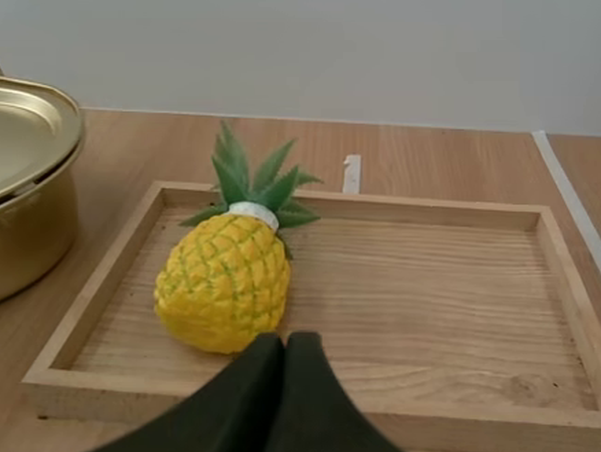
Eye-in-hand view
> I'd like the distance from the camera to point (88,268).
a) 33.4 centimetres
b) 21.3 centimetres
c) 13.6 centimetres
a)
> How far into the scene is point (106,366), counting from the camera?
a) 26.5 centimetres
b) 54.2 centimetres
a)
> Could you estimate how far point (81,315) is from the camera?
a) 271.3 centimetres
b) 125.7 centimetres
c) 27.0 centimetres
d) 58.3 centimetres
c)
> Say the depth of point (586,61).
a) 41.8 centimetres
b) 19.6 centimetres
a)
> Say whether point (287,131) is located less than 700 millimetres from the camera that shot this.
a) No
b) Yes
b)
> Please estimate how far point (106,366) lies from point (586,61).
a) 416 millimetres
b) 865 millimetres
a)
